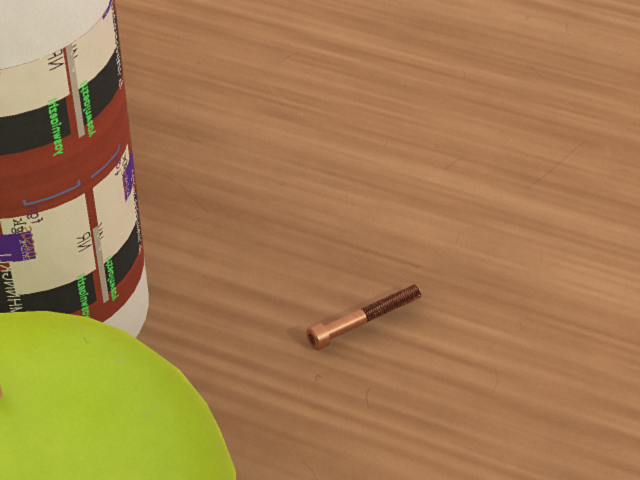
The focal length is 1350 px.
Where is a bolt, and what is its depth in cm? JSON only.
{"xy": [360, 317], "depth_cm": 34.0}
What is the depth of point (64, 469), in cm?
22.3
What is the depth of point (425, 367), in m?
0.33
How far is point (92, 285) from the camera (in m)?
0.31
